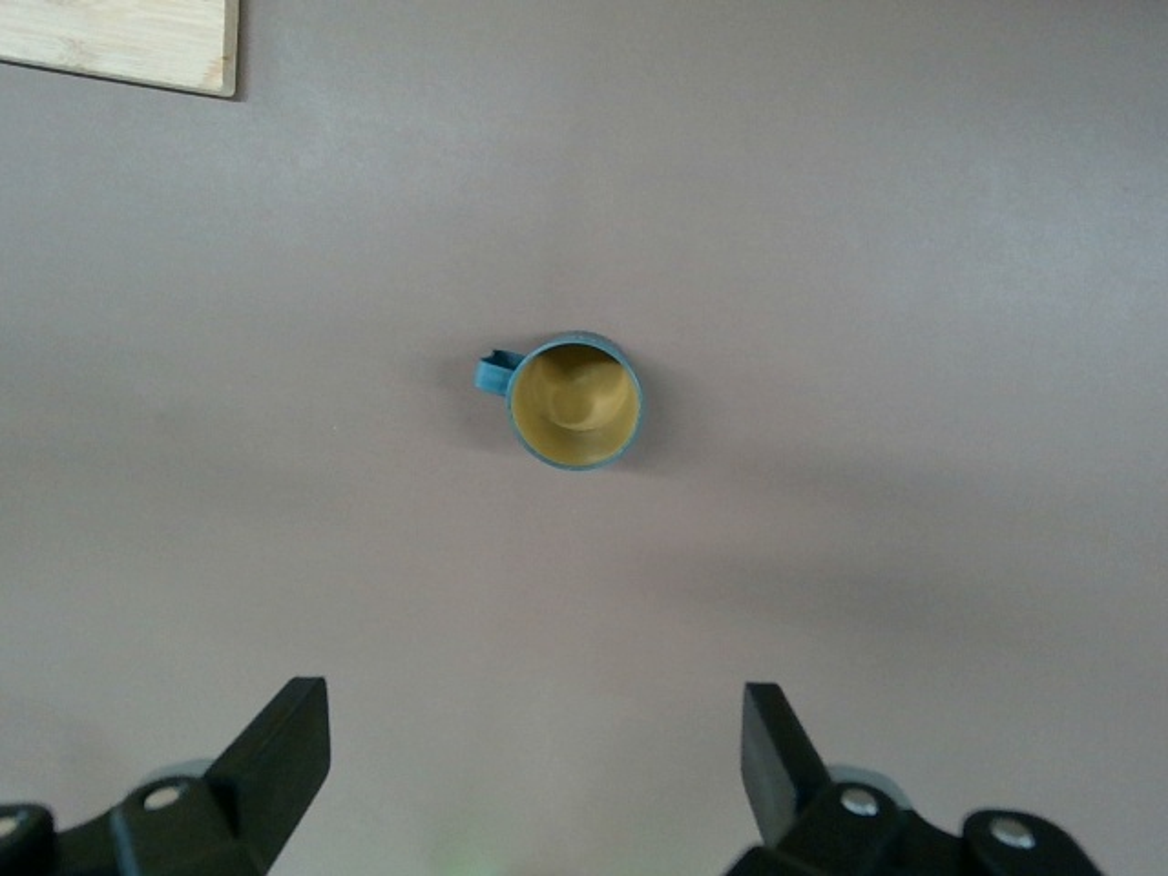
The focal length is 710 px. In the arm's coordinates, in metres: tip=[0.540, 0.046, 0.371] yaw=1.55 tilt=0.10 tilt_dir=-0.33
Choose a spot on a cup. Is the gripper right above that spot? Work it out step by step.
Cup: at (573, 396)
Where the gripper would land: (584, 415)
Error right in the picture: about -0.007 m
Error up in the picture: about 0.014 m
Picture right, in the arm's axes = (cos(yaw), sin(yaw)) = (cos(1.55), sin(1.55)) = (0.021, 1.000)
Picture up, in the arm's axes = (-sin(yaw), cos(yaw)) = (-1.000, 0.021)
Move = error right * picture right + error up * picture up = -0.007 * (0.021, 1.000) + 0.014 * (-1.000, 0.021) = (-0.014, -0.007) m
Target = tip + move = (0.540, 0.046) + (-0.014, -0.007) = (0.526, 0.039) m
Length of the move = sqrt((-0.014)^2 + (-0.007)^2) = 0.016 m
Lined up (within 0.02 m)? 0.016 < 0.02, so yes
